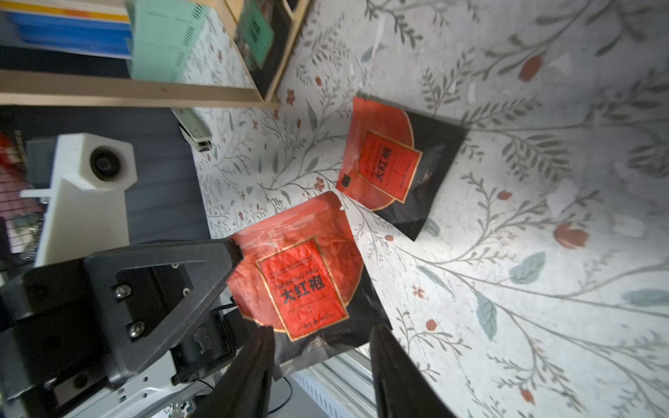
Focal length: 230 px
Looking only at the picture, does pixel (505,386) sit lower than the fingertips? Yes.
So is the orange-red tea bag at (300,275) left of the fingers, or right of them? Left.
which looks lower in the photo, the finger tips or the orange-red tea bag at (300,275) The finger tips.
